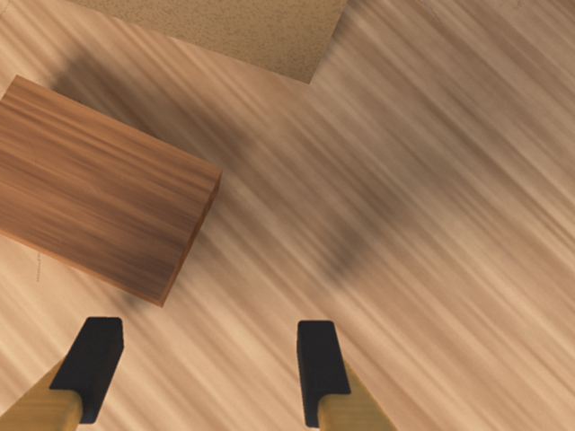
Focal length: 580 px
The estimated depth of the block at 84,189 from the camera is 14 centimeters.
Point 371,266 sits 17 centimeters from the camera.
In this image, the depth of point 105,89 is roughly 17 centimeters.
